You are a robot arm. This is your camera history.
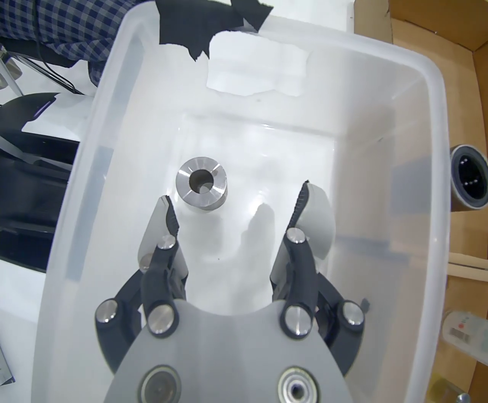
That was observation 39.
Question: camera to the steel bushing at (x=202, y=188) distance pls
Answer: 0.144 metres.

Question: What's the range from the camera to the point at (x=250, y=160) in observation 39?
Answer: 0.193 metres.

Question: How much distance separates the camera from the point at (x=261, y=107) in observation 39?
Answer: 0.174 metres.

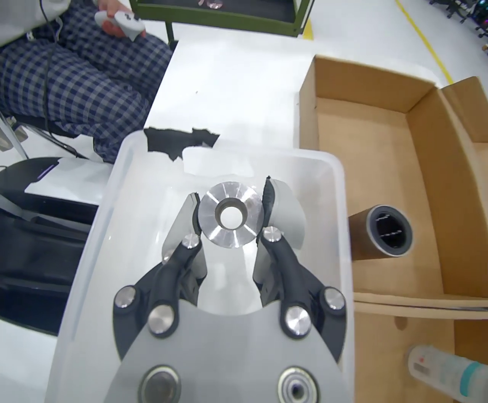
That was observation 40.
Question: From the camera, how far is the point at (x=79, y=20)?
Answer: 0.417 metres.

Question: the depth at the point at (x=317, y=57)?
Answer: 0.260 metres.

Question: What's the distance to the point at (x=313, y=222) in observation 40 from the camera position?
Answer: 0.186 metres.

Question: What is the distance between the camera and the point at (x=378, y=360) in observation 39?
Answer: 0.101 metres.

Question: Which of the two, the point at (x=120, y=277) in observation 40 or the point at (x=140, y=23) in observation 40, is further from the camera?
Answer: The point at (x=140, y=23) in observation 40.

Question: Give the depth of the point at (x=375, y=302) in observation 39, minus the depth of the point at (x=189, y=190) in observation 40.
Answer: -0.136 metres.

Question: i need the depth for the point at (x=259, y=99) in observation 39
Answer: 0.162 metres.

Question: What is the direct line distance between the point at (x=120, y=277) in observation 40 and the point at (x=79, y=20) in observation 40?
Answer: 0.647 metres.

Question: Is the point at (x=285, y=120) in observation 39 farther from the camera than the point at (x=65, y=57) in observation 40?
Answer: No.

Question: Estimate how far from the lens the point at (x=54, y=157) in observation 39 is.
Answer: 0.511 metres.

